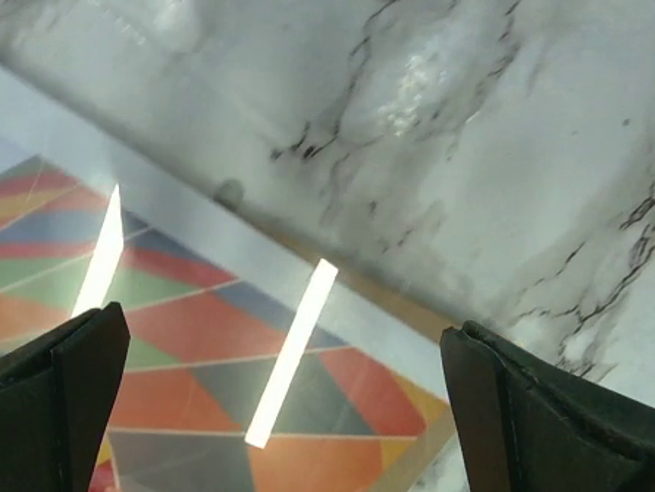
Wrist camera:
camera to the surface at column 495, row 31 longer than camera to the surface at column 194, row 385?
no
what is distance of the surface at column 131, row 140 to the camera
about 6.5 inches
Check whether the distance from the camera to the surface at column 633, row 282 is below 20 inches.
yes
